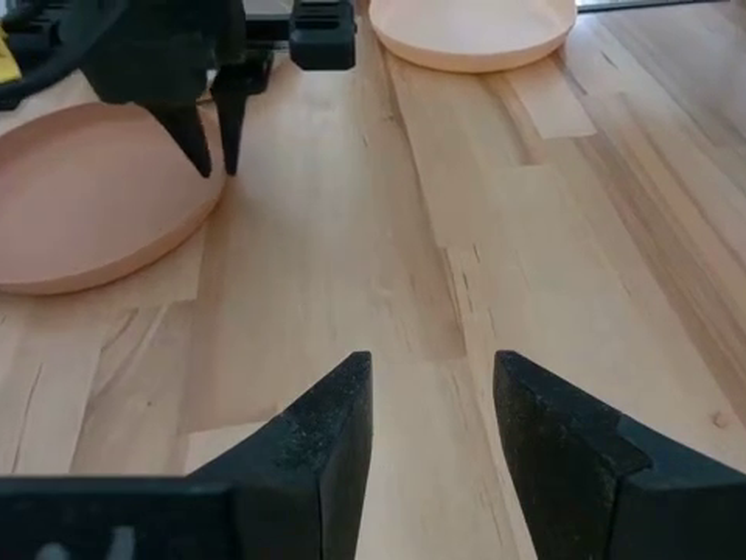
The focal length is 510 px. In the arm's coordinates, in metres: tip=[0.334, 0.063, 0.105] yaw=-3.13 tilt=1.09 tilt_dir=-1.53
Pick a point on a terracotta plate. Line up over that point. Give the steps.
Terracotta plate: at (78, 196)
Where the gripper would land: (434, 526)
Gap right in the image ~ -0.224 m
Gap up in the image ~ 0.206 m
Image right, in the arm's axes = (cos(yaw), sin(yaw)) = (cos(-3.13), sin(-3.13)) = (-1.000, -0.012)
Image up, in the arm's axes = (-sin(yaw), cos(yaw)) = (0.012, -1.000)
Move = gap right * image right + gap up * image up = -0.224 * (-1.000, -0.012) + 0.206 * (0.012, -1.000) = (0.226, -0.203) m
New position = tip + move = (0.334, 0.063) + (0.226, -0.203) = (0.560, -0.140) m
Length of the move = sqrt(0.226**2 + (-0.203)**2) = 0.304 m
Lined up before the move (within 0.02 m)? 0.304 >= 0.02, so no
